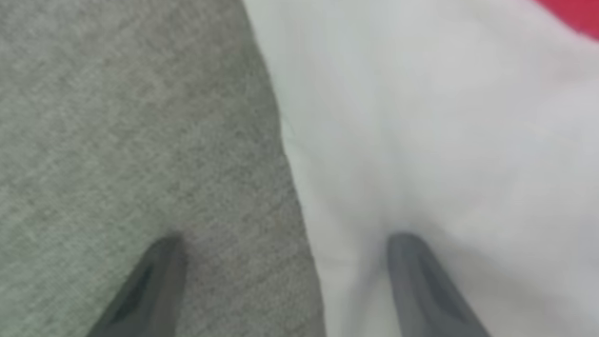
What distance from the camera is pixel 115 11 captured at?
0.295 ft

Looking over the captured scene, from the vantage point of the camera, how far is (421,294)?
8.4 centimetres

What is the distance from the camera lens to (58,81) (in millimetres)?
90

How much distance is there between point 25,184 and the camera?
0.091m

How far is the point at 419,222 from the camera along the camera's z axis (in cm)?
9.7

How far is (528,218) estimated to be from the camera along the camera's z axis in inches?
3.73

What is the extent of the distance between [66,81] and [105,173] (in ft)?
0.055

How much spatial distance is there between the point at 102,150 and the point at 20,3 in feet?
0.091

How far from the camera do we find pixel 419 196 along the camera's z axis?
0.096 meters

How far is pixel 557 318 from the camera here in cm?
9.8

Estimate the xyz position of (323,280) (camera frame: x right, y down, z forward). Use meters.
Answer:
(0.004, 0.021, 0.096)

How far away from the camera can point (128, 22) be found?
0.090 meters

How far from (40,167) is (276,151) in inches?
1.64

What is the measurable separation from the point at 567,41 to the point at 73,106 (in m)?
0.089

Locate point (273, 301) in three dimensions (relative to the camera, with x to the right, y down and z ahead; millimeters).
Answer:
(-5, 25, 96)

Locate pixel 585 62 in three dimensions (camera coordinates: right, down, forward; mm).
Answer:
(52, -19, 95)

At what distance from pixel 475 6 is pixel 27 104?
80mm

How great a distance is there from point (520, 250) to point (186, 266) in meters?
0.063
